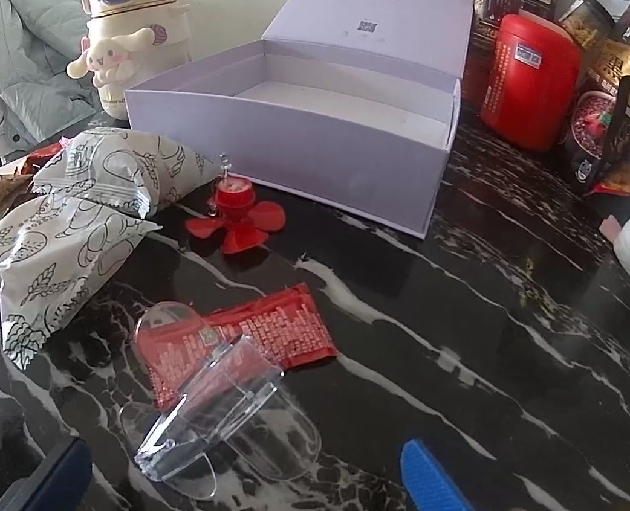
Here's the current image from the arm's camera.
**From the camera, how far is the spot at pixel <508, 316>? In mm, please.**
Around 186 mm.

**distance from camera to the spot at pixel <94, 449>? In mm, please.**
Roughly 109 mm.

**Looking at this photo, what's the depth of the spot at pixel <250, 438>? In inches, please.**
Around 4.9 in.

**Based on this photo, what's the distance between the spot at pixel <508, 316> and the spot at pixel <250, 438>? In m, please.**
It comes to 0.151 m.

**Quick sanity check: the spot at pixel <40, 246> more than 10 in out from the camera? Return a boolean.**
false

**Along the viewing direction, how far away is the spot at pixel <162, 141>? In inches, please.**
Around 7.8 in.

